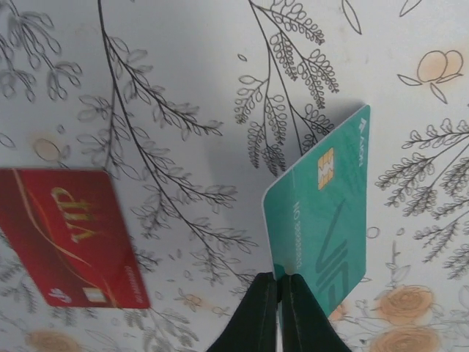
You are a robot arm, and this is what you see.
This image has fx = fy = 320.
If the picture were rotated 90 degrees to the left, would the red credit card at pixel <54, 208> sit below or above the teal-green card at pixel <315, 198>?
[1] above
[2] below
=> [2] below
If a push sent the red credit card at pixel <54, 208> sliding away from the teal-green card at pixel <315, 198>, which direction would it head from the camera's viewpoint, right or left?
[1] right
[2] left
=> [2] left
